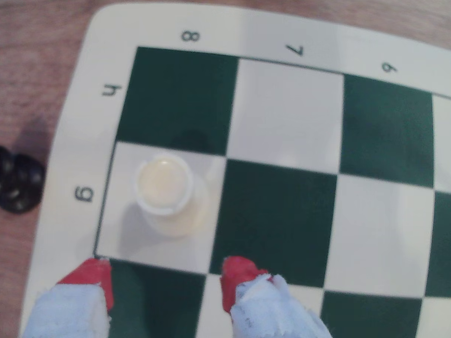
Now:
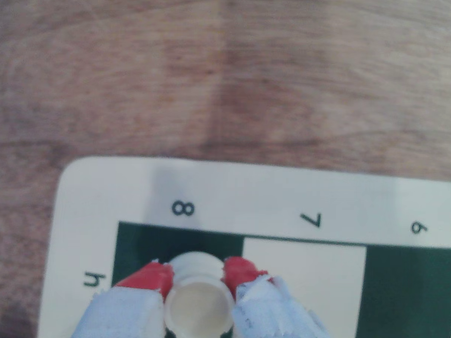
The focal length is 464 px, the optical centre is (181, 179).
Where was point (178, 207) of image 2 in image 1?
[186, 36]
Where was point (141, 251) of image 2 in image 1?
[154, 68]
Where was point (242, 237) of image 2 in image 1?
[237, 59]
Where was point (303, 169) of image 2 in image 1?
[287, 15]
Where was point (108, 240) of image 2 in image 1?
[127, 60]
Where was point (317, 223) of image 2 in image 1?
[299, 53]
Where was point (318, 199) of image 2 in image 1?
[301, 37]
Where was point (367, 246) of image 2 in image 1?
[344, 75]
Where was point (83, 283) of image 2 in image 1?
[101, 93]
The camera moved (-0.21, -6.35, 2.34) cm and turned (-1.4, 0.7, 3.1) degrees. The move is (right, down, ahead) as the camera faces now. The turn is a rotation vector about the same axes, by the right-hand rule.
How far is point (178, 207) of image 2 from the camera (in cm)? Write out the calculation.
Same point in image 1: (186, 36)
Lens distortion: too large to triangulate
Estimated depth ≈ 13.4 cm
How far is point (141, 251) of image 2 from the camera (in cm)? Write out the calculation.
Same point in image 1: (154, 68)
Lens distortion: small
With the camera's turn undone = (154, 68) rotated by (1.4, -0.7, -3.1) degrees = (142, 58)
Disparity in y = 58 − 251 = -193 px
Pixels from centre = 58 − 179 = -121 px
Depth = (focal length × move down − pixels from centre × move ahead) ÷ disparity = (464 × (-6.35) − (-121) × 2.34) ÷ (-193) = (-2946.4 − (-283.14)) ÷ (-193) = -2663.26 ÷ (-193) = 13.8 cm
